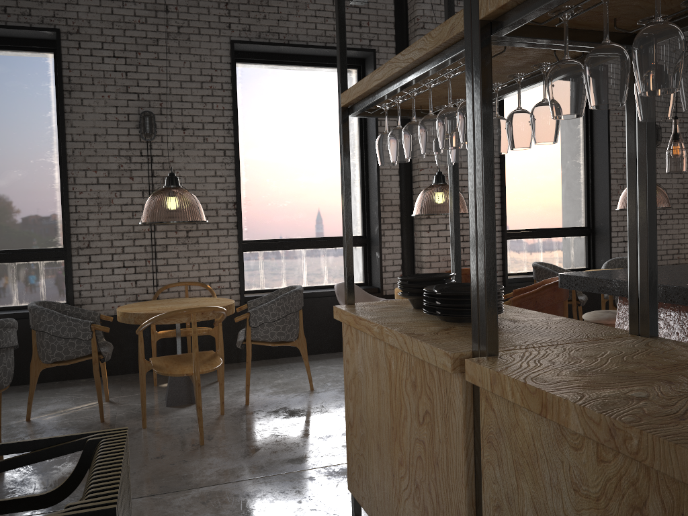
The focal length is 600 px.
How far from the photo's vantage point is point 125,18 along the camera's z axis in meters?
5.86

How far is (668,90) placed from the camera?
4.17 feet

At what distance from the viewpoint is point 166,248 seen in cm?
604

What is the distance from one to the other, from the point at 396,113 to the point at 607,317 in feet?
6.40

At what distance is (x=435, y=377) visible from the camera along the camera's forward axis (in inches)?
75.3

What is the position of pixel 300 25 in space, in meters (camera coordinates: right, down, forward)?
(-0.47, -2.38, 6.41)

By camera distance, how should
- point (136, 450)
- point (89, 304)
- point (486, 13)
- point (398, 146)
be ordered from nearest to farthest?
point (486, 13) < point (398, 146) < point (136, 450) < point (89, 304)

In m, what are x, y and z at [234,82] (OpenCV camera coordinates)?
(-1.13, -1.68, 6.14)

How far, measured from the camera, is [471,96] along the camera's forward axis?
5.55ft

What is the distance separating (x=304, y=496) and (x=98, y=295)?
359 centimetres

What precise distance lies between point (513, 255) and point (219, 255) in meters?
3.78

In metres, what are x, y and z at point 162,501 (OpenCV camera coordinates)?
(-0.95, 1.34, 3.12)

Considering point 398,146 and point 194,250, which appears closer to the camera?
point 398,146

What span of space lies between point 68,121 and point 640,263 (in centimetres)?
541

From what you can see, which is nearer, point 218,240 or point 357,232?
point 218,240

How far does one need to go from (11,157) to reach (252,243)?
2.51m

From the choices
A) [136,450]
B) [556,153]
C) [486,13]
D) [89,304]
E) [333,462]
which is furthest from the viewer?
[556,153]

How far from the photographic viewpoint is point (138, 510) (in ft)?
9.96

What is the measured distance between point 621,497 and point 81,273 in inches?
219

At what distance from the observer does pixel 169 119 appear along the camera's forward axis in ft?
19.7

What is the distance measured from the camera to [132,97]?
19.3 feet

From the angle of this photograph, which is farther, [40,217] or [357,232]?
[357,232]

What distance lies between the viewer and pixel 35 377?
179 inches
